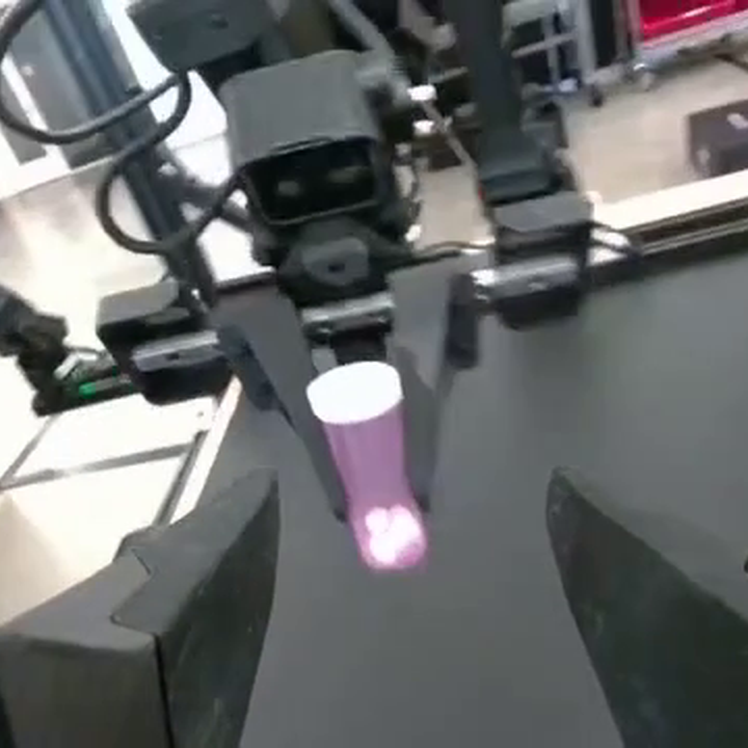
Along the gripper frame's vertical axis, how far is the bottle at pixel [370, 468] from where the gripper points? Move 4 centimeters down.
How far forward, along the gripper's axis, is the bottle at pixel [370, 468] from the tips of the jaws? Still 8 centimeters.
